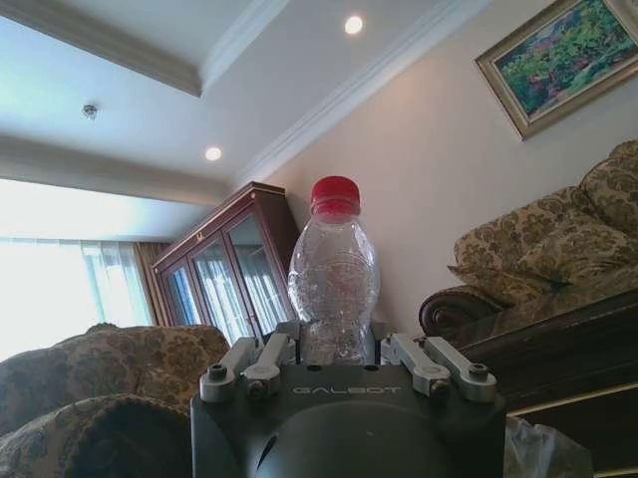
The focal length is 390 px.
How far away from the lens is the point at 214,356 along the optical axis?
1.797 m

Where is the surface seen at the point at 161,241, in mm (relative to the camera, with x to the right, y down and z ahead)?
(-1615, -6, 4137)

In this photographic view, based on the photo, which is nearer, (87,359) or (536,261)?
(87,359)

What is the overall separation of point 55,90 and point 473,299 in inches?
99.36

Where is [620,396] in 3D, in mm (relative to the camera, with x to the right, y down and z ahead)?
(373, 189, 470)

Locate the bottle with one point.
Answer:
(334, 276)

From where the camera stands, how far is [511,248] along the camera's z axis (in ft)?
6.959

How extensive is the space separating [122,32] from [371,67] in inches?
68.58

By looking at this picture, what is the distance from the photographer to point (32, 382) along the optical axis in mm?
1220

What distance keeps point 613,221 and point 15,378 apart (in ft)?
8.340

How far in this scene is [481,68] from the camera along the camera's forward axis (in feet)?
8.335

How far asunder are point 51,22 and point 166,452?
7.078 ft

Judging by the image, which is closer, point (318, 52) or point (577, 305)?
point (577, 305)

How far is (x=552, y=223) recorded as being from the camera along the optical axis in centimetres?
201.0

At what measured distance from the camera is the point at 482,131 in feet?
8.335

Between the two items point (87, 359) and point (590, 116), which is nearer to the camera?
point (87, 359)

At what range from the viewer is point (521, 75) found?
2.409 m

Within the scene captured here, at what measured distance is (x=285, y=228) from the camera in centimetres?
322.0
